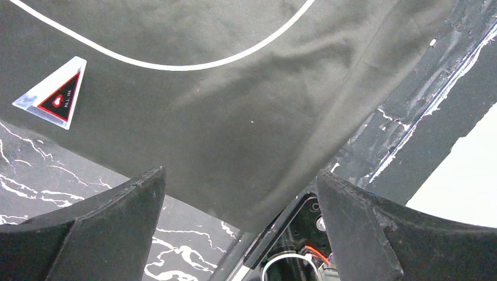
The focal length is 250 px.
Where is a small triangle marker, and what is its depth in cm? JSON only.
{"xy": [48, 100], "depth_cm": 20.1}
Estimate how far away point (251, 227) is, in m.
0.29
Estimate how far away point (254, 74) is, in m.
0.24
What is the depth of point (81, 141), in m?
0.25
